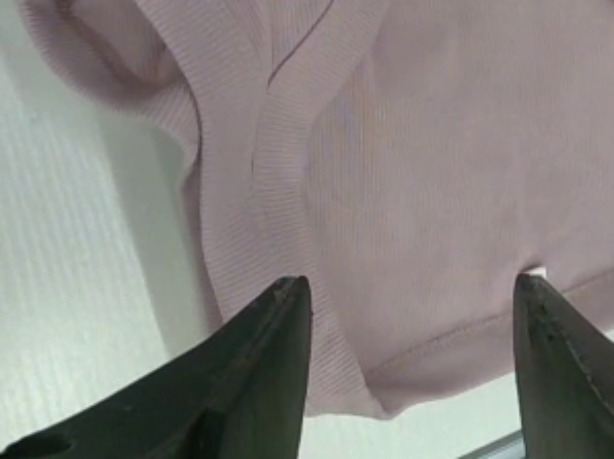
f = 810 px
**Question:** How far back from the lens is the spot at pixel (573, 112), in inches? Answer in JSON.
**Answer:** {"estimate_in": 12.9}

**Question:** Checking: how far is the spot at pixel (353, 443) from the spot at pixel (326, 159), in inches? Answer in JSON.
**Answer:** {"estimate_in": 4.3}

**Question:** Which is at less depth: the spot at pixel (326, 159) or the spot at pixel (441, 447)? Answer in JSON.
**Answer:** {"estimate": "spot at pixel (326, 159)"}

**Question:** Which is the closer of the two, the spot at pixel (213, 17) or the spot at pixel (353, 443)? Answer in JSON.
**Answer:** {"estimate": "spot at pixel (213, 17)"}

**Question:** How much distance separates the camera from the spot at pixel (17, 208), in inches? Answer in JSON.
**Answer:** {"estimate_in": 10.1}

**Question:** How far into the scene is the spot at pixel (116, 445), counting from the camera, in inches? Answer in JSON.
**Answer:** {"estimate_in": 3.0}

